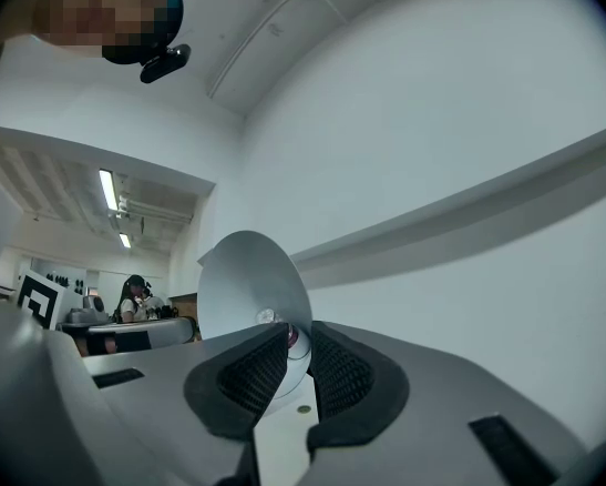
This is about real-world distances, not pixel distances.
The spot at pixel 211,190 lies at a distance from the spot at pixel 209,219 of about 305 millimeters.
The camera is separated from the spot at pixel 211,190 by 1193 millimeters.
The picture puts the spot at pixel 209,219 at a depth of 1052 millimeters.
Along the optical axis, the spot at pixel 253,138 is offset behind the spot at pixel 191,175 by 224 millimeters.
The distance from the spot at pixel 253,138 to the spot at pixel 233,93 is 649 millimeters.
